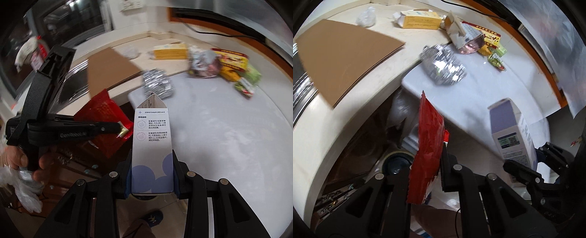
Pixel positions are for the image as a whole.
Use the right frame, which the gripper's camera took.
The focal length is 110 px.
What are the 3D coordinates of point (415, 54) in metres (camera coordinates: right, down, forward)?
(-0.042, -0.125, 0.203)

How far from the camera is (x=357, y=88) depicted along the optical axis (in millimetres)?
129

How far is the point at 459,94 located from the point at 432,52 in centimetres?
9.3

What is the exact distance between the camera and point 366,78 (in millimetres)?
141

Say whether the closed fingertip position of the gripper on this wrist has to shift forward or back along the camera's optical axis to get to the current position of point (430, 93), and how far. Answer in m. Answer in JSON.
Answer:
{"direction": "forward", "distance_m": 0.049}

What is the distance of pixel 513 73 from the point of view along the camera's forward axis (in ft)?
1.390

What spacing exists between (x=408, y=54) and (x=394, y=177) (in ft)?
0.695

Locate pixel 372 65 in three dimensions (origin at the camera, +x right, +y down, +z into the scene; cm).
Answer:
(-10.2, -8.0, 14.6)

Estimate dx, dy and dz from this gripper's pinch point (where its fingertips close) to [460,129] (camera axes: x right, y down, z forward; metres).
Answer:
(0.040, -0.012, 0.047)

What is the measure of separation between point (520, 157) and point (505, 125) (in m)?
0.050

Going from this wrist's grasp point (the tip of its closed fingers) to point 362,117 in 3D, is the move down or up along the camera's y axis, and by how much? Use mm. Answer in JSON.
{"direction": "up", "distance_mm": 32}

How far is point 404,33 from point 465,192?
32.7 cm

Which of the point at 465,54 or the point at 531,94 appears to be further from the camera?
the point at 531,94

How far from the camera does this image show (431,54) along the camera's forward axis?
0.179 meters

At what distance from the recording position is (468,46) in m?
0.270

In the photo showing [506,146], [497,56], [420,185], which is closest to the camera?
[420,185]

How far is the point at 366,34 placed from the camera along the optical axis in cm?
17.3

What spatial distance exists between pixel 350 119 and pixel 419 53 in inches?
6.99

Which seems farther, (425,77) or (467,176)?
(425,77)

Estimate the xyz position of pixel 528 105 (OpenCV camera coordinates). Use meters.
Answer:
(0.381, -0.043, 0.352)

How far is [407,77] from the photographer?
176 millimetres

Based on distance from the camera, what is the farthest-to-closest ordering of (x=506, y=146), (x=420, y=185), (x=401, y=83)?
(x=401, y=83), (x=506, y=146), (x=420, y=185)

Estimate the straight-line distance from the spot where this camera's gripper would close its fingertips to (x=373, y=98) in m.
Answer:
0.107

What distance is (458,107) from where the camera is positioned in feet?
0.621

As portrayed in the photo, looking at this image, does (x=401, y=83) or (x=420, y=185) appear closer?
(x=420, y=185)

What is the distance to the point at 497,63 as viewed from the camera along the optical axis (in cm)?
32.7

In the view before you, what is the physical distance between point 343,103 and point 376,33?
188 mm
